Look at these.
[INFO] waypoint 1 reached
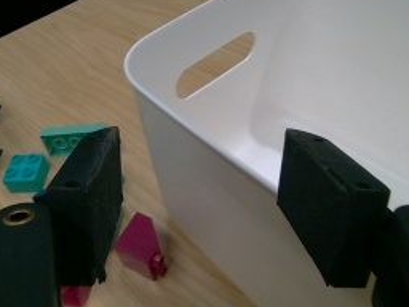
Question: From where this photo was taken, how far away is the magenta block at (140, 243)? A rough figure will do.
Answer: around 24 cm

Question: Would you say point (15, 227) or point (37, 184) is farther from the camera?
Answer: point (37, 184)

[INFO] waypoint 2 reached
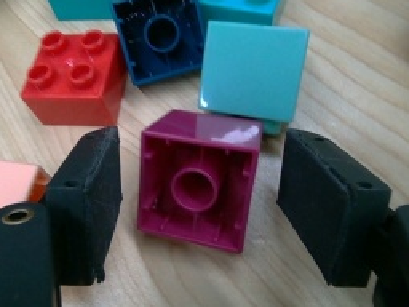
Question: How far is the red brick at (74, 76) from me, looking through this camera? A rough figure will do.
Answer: around 12 cm

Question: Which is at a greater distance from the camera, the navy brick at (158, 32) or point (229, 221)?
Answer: the navy brick at (158, 32)

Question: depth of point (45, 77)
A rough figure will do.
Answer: around 12 cm

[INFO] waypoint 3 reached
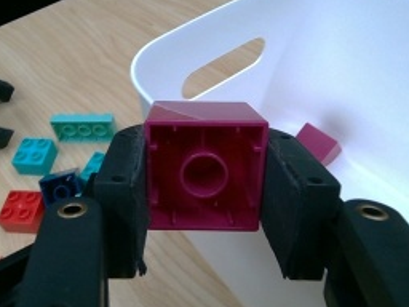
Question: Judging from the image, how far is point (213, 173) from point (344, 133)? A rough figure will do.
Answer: around 25 cm

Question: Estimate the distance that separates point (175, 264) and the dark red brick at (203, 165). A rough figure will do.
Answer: around 19 cm

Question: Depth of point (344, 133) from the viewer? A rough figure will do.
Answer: around 32 cm

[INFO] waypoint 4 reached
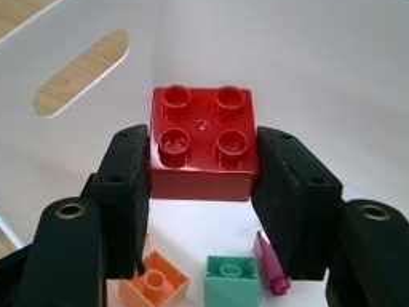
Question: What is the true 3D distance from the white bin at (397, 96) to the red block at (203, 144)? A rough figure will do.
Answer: around 14 cm

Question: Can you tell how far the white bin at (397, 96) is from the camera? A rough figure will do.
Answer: around 20 cm

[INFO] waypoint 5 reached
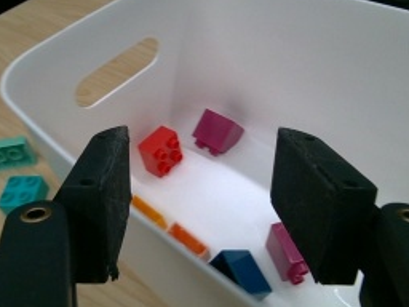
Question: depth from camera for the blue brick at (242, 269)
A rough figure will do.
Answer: around 23 cm

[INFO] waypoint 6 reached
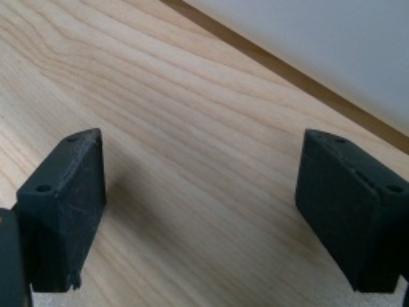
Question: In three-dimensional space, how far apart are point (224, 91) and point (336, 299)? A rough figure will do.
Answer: around 7 cm

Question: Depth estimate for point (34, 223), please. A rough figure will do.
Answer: around 6 cm

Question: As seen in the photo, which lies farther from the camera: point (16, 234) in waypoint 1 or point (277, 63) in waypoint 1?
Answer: point (277, 63) in waypoint 1

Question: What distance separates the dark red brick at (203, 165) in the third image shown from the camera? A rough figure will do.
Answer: around 10 cm

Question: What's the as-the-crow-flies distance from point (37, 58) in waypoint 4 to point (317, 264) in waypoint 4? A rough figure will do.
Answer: around 18 cm

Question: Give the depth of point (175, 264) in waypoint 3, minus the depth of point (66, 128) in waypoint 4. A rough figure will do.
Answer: 4 cm

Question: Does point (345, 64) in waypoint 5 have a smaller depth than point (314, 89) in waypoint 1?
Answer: yes

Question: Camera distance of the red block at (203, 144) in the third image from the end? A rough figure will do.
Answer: around 10 cm

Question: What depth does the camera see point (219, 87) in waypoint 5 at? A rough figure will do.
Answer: around 32 cm

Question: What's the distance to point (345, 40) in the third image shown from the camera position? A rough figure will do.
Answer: around 27 cm

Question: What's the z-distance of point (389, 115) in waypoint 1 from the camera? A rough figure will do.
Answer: around 28 cm

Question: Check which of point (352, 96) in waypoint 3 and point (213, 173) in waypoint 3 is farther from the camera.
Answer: point (352, 96) in waypoint 3

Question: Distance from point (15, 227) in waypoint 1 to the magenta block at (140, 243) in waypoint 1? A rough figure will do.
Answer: around 19 cm

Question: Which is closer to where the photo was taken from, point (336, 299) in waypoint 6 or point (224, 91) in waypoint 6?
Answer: point (336, 299) in waypoint 6

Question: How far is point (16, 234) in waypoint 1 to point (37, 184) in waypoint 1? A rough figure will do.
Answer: around 27 cm

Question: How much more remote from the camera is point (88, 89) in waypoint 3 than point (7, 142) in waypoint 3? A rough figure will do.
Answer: around 6 cm

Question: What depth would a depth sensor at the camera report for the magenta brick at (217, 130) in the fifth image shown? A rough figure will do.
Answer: around 31 cm

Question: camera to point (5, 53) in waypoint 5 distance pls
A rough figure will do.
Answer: around 47 cm

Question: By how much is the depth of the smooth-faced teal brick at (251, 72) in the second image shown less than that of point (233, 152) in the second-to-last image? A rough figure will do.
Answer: 21 cm

